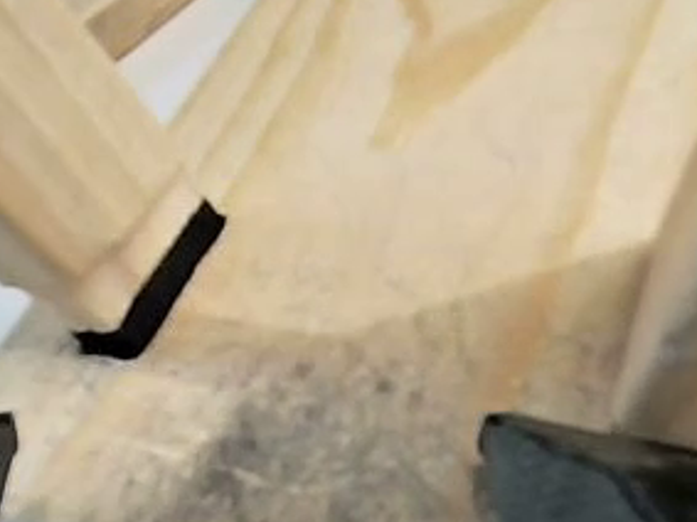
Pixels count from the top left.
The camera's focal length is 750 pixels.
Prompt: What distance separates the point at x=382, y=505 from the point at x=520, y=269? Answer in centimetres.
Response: approximately 4.6 cm

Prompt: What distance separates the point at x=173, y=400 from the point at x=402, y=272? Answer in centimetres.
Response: approximately 4.3 cm

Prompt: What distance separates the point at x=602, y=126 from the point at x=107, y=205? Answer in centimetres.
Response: approximately 8.6 cm

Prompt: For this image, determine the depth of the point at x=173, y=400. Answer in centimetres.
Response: approximately 11.8 cm

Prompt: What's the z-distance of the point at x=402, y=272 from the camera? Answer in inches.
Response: approximately 5.1 in

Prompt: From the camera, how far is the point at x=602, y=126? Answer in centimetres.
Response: approximately 14.4 cm

